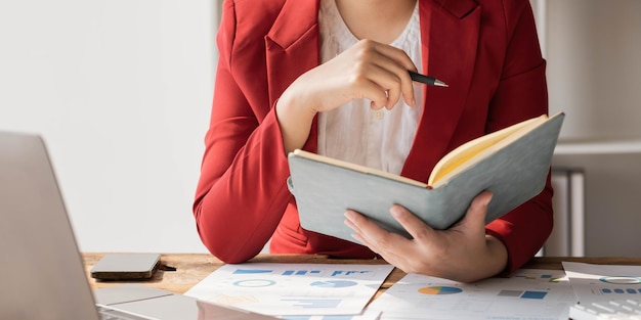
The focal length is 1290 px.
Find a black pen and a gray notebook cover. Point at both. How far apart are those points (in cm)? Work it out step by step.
Black pen: at (427, 80), depth ≈ 137.1 cm
Gray notebook cover: at (425, 203), depth ≈ 123.2 cm
Difference across the image ≈ 12.8 cm
Depth difference = 137.1 - 123.2 = 13.9 cm
Straight-line distance = √(difference across the image² + depth difference²) = √(12.8² + 13.9²) = 18.9 cm
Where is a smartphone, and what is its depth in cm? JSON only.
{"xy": [126, 266], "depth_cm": 143.0}
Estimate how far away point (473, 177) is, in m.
1.23
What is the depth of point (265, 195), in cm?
145.4
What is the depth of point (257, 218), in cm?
147.4
